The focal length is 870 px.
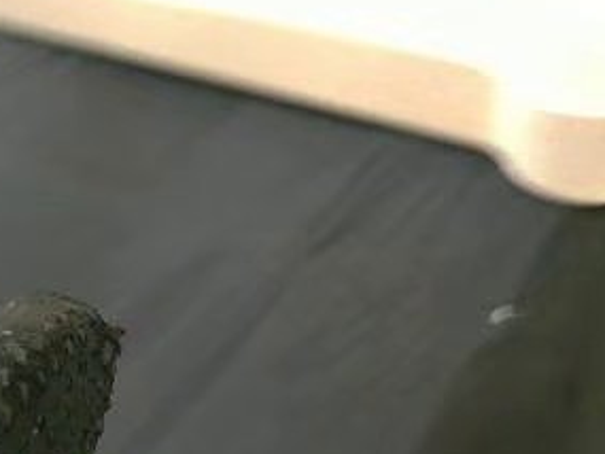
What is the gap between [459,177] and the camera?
10.90 inches

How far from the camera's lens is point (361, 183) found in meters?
0.281

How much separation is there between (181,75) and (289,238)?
126 millimetres

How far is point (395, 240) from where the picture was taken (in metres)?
0.254

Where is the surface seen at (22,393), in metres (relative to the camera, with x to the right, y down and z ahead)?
(-0.025, 0.015, 0.076)

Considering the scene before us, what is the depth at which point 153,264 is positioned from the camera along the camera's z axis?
0.838 feet

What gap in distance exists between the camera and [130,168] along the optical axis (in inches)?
11.90

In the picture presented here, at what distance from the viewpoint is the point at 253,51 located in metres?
0.349

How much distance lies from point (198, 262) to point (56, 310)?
16.6 cm

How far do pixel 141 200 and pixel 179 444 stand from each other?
0.109m

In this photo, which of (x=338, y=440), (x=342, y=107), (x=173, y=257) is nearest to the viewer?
(x=338, y=440)

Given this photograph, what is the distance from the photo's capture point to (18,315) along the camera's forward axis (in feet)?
0.281

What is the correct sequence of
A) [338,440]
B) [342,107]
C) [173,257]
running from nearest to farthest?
[338,440], [173,257], [342,107]

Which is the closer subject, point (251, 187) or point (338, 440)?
point (338, 440)

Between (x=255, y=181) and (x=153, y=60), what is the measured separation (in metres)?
0.120

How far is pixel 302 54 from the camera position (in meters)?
0.336

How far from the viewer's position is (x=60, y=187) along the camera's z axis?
29.5 centimetres

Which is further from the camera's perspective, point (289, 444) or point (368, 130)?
point (368, 130)

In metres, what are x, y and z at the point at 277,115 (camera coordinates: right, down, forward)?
(-0.009, -0.042, 0.320)

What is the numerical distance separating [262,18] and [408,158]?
0.307 ft

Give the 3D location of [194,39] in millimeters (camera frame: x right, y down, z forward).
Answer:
(-45, -79, 363)

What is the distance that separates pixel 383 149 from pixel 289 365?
0.106 metres
